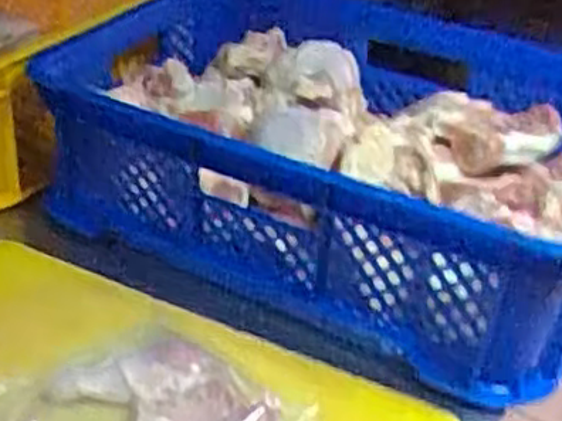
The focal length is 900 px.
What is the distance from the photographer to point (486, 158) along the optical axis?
2.671 ft

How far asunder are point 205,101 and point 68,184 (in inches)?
6.37

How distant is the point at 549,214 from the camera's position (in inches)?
32.31

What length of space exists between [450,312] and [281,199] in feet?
0.535

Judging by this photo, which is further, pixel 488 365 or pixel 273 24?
pixel 273 24

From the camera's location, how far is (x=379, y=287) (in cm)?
74.4

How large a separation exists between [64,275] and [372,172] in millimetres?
300

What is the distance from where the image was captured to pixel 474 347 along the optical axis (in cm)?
73.4

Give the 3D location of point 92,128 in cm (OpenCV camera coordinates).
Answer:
(-17.7, -7.8, 83.3)

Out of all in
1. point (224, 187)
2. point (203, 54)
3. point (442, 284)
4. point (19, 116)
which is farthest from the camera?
point (203, 54)

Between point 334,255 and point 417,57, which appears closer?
point 334,255

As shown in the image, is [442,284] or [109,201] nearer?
[442,284]

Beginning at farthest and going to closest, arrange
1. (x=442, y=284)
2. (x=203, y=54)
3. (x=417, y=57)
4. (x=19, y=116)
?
1. (x=203, y=54)
2. (x=417, y=57)
3. (x=19, y=116)
4. (x=442, y=284)

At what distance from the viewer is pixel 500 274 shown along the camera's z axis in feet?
2.262

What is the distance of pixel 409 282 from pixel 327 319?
0.304ft

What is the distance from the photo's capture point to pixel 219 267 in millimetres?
834

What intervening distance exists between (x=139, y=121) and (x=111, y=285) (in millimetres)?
155

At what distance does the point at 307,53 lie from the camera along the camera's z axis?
3.273ft

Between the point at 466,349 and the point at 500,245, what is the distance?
107 millimetres

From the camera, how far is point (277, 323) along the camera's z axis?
0.821 meters

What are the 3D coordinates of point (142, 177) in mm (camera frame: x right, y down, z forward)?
(-130, -31, 836)

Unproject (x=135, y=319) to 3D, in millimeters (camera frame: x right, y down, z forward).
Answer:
(-133, 100, 809)

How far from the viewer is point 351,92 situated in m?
1.016
